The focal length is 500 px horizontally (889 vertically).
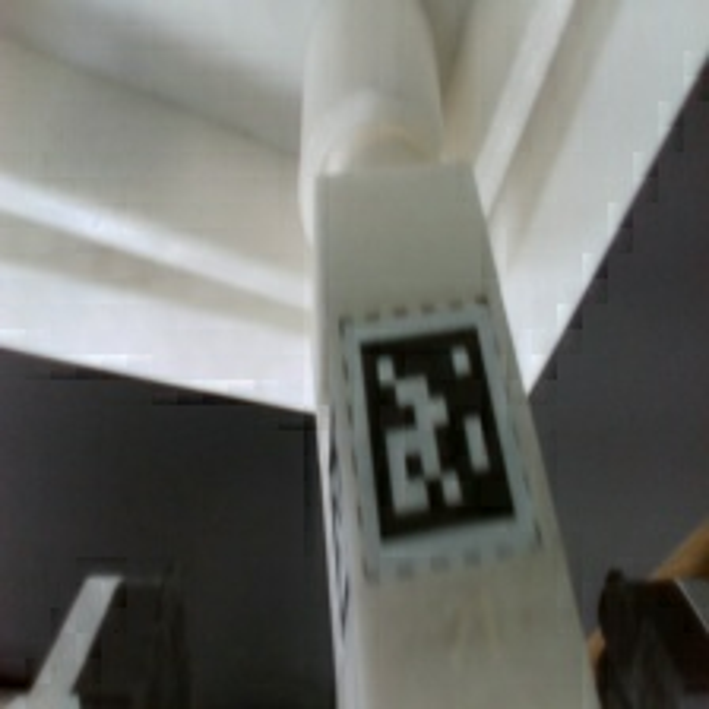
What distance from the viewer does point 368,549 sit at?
0.229ft

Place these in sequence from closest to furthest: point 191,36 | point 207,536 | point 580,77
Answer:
point 580,77, point 191,36, point 207,536

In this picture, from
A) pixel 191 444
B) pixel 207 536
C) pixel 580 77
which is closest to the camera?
pixel 580 77

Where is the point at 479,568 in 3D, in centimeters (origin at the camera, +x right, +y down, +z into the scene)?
(1.7, 1.7, 7.0)

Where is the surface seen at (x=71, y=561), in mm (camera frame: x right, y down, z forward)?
(-147, 61, 256)

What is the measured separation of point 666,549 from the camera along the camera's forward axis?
0.260m

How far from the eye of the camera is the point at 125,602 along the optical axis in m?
0.077

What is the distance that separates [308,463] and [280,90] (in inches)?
4.32

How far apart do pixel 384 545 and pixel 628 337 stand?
146 millimetres

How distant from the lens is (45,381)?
18.7 centimetres

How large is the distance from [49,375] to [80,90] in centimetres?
8.9

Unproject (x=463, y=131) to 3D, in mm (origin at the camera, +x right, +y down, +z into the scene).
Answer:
(24, -28, 115)

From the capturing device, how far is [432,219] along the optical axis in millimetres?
91

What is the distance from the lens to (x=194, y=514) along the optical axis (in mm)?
235

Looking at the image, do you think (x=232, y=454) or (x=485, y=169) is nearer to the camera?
(x=485, y=169)

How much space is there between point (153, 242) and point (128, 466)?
119mm

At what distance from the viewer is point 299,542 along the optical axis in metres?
0.249

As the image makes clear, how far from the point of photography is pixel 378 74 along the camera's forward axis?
4.05 inches

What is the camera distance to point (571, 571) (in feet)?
0.884

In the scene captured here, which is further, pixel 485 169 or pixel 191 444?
pixel 191 444

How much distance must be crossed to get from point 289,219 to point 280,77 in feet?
0.066

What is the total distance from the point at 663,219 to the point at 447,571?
125mm

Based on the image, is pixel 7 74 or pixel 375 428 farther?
pixel 7 74
